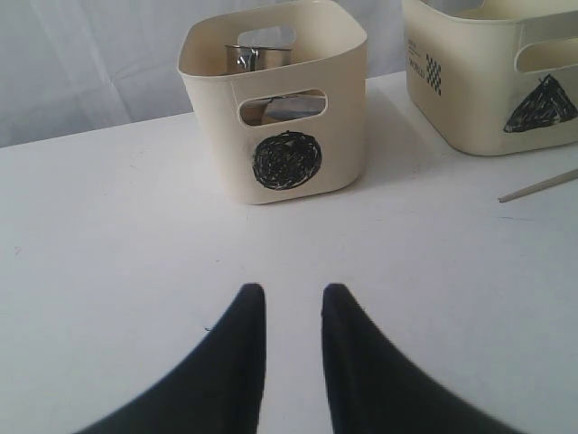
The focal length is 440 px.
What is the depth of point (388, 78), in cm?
72.8
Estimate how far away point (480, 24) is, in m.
0.428
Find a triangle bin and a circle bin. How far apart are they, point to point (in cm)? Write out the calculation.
Triangle bin: pixel (470, 91), depth ≈ 47.1 cm
Circle bin: pixel (344, 108), depth ≈ 44.1 cm
Offset across the image ≈ 13.7 cm
Depth offset = 47.1 - 44.1 = 3.0 cm
Straight-line distance = sqrt(offset across the image^2 + depth offset^2) = sqrt(13.7^2 + 3.0^2) = 14.0 cm
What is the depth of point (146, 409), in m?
0.069
